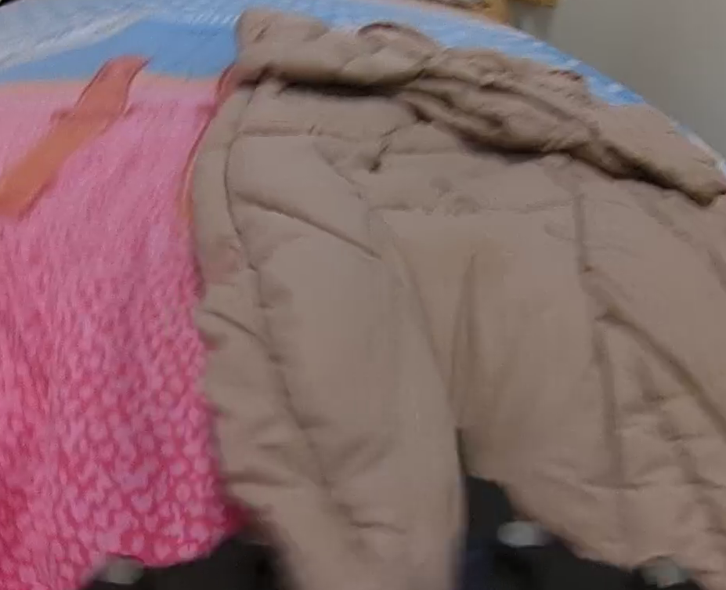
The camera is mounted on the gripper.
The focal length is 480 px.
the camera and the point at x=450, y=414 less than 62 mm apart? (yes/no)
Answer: no
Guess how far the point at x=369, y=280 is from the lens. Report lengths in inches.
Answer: approximately 6.0 in
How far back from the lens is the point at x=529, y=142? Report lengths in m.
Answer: approximately 0.281 m
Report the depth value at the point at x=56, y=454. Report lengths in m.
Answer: approximately 0.124 m
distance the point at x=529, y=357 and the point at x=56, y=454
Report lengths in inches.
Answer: approximately 6.2 in
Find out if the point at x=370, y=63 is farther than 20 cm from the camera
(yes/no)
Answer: yes
